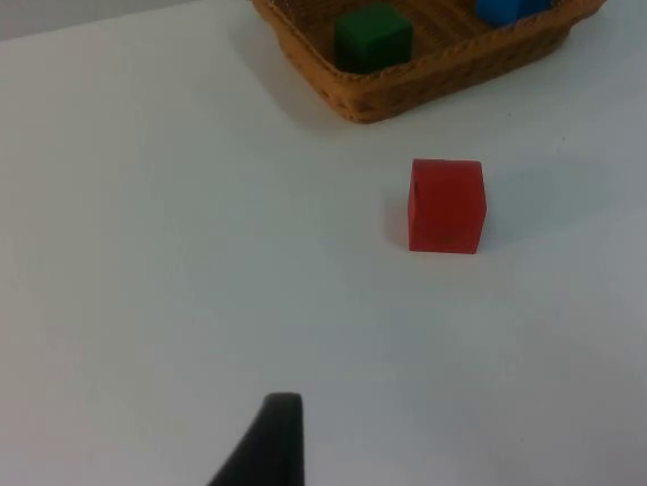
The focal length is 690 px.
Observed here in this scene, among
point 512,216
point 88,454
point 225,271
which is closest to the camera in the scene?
point 88,454

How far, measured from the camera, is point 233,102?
624mm

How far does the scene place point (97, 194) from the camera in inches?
21.56

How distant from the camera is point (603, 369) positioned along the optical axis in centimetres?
44.7

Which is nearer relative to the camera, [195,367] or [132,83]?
[195,367]

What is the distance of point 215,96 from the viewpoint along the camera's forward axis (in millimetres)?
629

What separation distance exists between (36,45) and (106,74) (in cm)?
8.8

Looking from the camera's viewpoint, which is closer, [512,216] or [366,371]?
[366,371]

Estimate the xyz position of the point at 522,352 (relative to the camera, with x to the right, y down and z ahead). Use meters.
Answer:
(0.130, 0.071, 0.455)

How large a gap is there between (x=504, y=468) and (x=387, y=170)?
0.256 meters

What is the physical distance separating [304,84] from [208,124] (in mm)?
101

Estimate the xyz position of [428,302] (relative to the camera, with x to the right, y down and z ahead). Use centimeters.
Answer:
(7.3, 4.1, 48.1)

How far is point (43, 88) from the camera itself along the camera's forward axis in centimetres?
63.5

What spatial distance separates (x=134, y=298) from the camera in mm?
482

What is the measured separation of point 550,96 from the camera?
0.629m

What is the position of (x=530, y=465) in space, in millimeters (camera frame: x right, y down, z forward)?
(120, 129, 406)

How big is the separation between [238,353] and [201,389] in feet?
0.111

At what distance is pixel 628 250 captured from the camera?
0.511 metres

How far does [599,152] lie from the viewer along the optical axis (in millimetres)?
581

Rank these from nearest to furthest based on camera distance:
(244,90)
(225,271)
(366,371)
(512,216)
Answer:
(366,371)
(225,271)
(512,216)
(244,90)

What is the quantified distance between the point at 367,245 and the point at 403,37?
19.6cm

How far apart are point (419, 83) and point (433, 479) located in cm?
32.2

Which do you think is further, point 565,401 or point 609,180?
point 609,180
